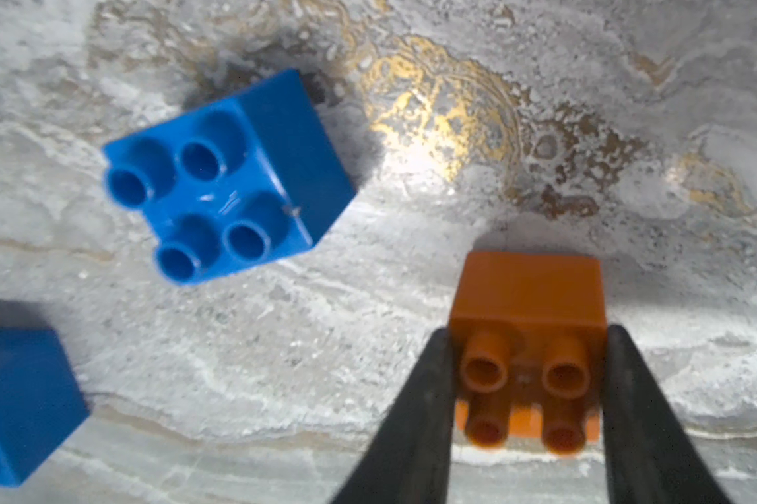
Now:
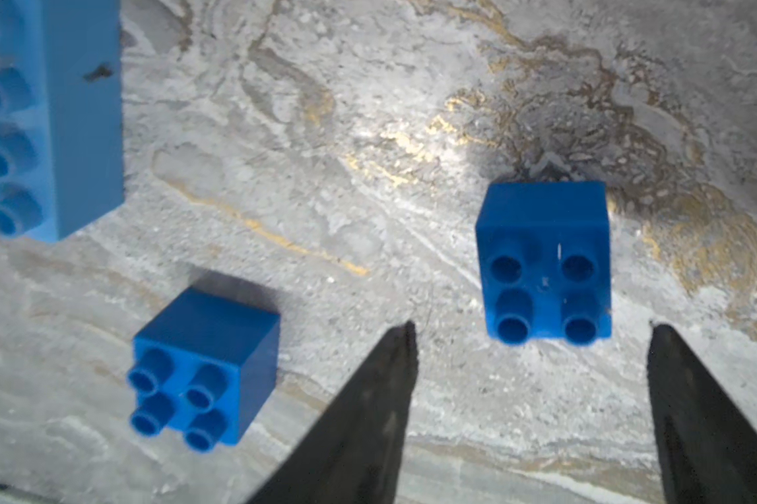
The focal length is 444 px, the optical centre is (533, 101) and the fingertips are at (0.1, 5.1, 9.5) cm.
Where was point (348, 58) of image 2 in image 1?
out of view
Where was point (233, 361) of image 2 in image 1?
out of view
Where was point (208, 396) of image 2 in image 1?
out of view
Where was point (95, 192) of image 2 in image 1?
out of view
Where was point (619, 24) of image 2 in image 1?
out of view
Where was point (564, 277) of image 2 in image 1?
[192, 179]
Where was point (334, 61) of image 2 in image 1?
out of view
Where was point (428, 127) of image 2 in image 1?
[87, 63]
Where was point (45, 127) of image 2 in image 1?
out of view
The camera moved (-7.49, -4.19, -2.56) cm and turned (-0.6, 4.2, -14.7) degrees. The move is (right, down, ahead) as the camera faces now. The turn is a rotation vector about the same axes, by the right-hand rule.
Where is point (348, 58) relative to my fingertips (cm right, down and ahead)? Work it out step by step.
In image 1: out of view, so can't triangulate
Depth ≈ 11.4 cm
Right of the camera = (x - centre x) × depth / focal length = (348 - 533) × 11.4 / 444 = -4.8 cm
Down from the camera = (y - centre y) × depth / focal length = (58 - 101) × 11.4 / 444 = -1.1 cm
From the fingertips = (right, down, depth) - fingertips = (-4.8, -1.1, 11.4) - (0.1, 5.1, 9.5) = (-4.9, -6.2, 1.9) cm
Between the fingers? no
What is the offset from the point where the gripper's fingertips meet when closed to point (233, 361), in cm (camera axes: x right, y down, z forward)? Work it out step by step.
In image 1: out of view, so can't triangulate
Depth ≈ 12.6 cm
Right of the camera ≈ -8.5 cm
Down from the camera ≈ 6.9 cm
From the fingertips = (right, down, depth) - fingertips = (-8.5, 6.9, 12.6) - (0.1, 5.1, 9.5) = (-8.6, 1.8, 3.1) cm
Between the fingers? no
